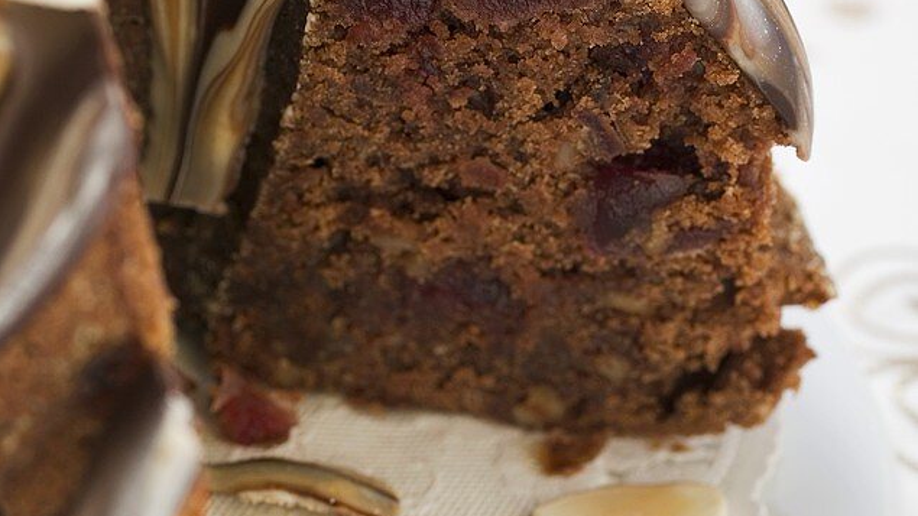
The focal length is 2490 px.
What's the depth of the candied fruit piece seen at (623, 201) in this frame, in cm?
25.5 centimetres.
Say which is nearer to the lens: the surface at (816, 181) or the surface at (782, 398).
The surface at (782, 398).
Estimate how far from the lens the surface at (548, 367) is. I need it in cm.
27.3 centimetres.
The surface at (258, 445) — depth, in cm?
26.6 centimetres.
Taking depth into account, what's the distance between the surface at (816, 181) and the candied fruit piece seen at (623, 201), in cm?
7.9 centimetres.
